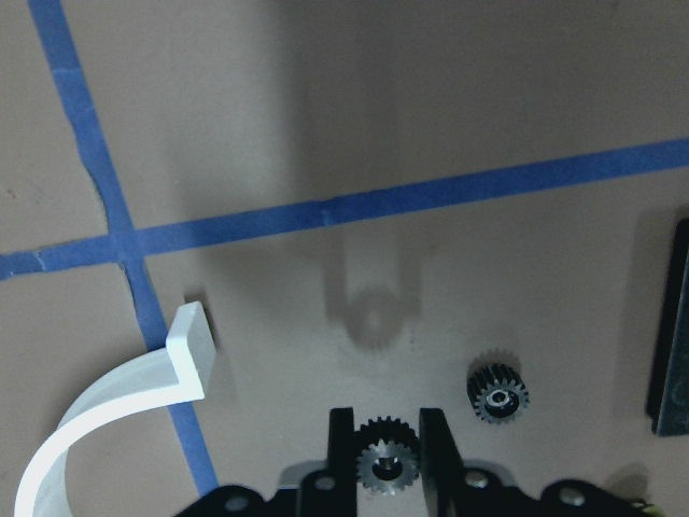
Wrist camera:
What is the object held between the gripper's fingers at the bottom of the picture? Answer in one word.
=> Gear
Camera-to-point (558, 60) range? Use meters.
=> approximately 0.159 meters
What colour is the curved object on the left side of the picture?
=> The curved object is white.
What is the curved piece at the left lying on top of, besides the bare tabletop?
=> It is lying across a strip of blue tape.
Estimate the true distance between the small dark bearing gear at pixel (379, 466) and point (438, 252). Use meters.
=> approximately 0.076 meters
